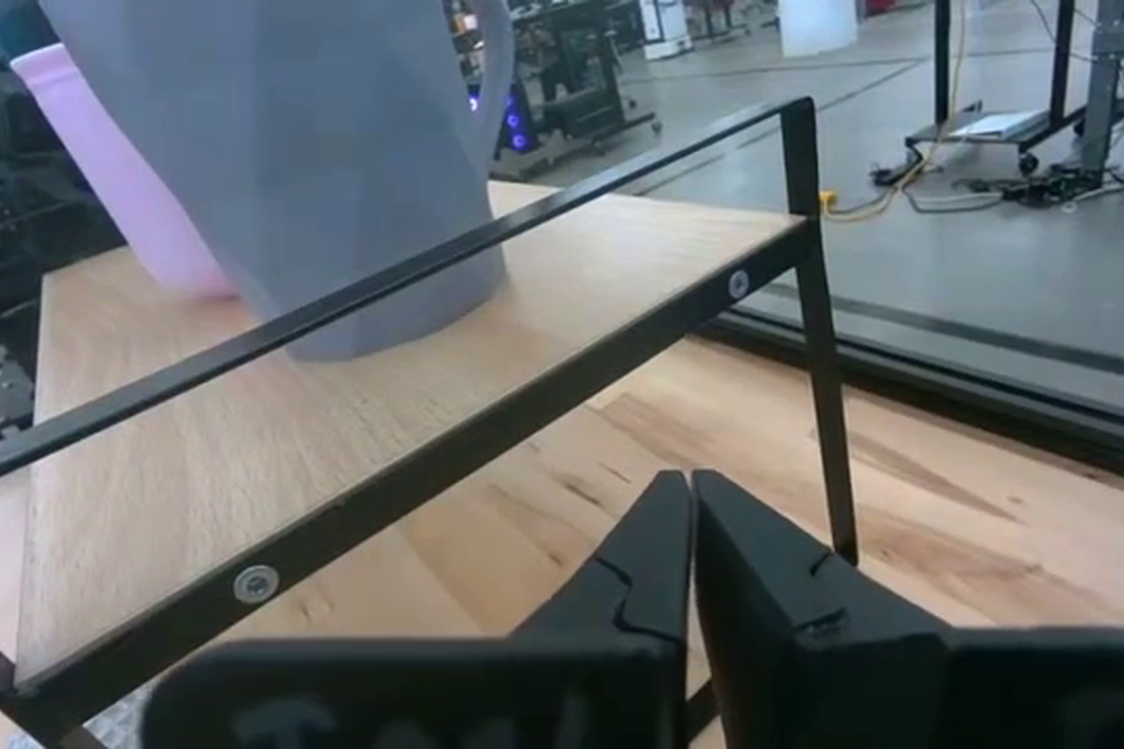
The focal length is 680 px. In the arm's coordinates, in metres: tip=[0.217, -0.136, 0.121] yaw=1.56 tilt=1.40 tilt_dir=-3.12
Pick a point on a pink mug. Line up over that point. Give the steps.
Pink mug: at (134, 196)
Going straight down, the gripper lands: below the picture
Offset right in the picture ≈ -0.179 m
Offset up in the picture ≈ 0.152 m
Picture right, in the arm's axes = (cos(yaw), sin(yaw)) = (cos(1.56), sin(1.56)) = (0.011, 1.000)
Picture up, in the arm's axes = (-sin(yaw), cos(yaw)) = (-1.000, 0.011)
Move = offset right * picture right + offset up * picture up = -0.179 * (0.011, 1.000) + 0.152 * (-1.000, 0.011) = (-0.154, -0.177) m
New position = tip + move = (0.217, -0.136) + (-0.154, -0.177) = (0.063, -0.313) m
Distance to move = sqrt((-0.154)^2 + (-0.177)^2) = 0.235 m
Lined up to begin with (within 0.02 m)? 0.235 >= 0.02, so no
